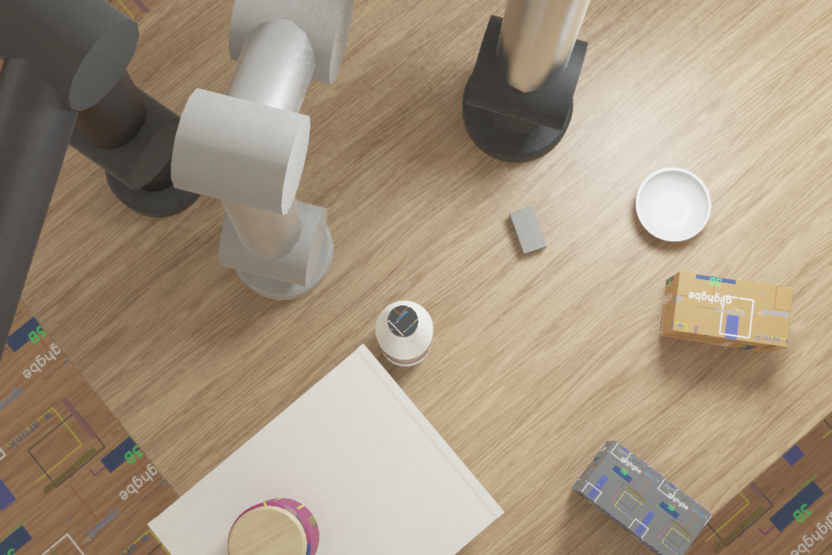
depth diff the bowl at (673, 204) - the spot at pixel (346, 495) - 0.28 m
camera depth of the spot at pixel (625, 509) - 1.32 m
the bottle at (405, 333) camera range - 1.19 m
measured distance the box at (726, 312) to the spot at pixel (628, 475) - 0.21 m
